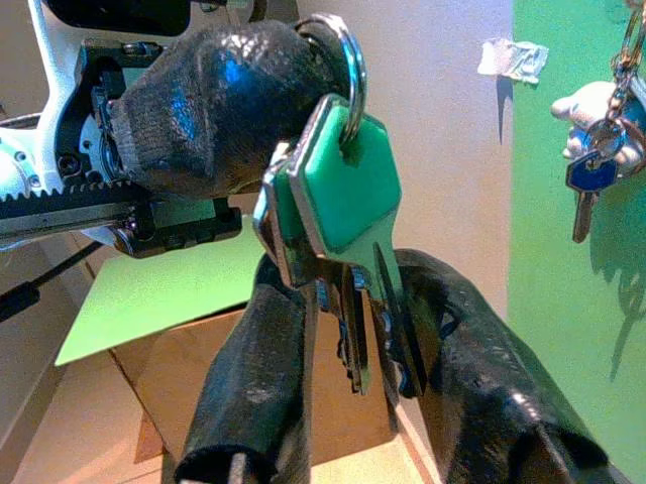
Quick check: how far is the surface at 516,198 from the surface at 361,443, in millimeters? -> 826 mm
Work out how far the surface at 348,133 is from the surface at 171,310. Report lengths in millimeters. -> 838 mm
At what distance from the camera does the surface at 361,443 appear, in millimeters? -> 948 mm
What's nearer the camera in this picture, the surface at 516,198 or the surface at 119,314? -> the surface at 516,198
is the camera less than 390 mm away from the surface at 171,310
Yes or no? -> no
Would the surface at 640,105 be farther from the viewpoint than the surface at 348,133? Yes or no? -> yes
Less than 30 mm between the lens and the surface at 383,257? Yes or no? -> no
